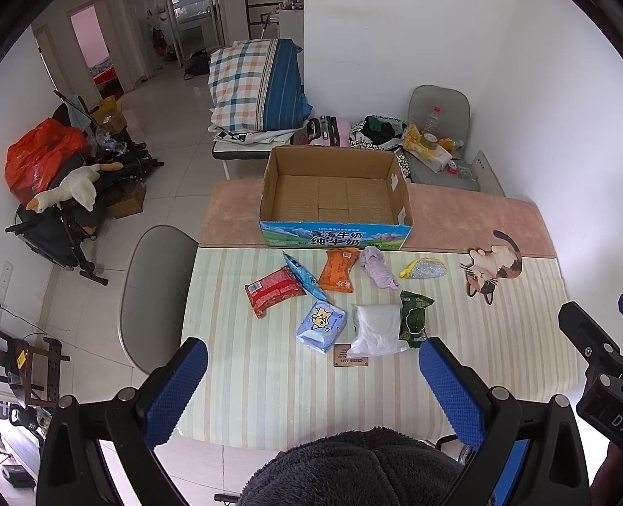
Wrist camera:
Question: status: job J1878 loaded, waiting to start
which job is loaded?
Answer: job J1878

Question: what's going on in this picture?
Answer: a striped table with an empty carton and a bunch of small packets on it, in a room with chairs and other household stuff around, with robot arms in the foreground.

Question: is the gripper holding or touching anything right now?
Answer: no, it doesn't look like either gripper is holding anything.

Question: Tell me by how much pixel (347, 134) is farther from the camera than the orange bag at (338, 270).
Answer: 63.5 cm, approximately.

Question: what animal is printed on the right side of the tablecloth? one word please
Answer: cat

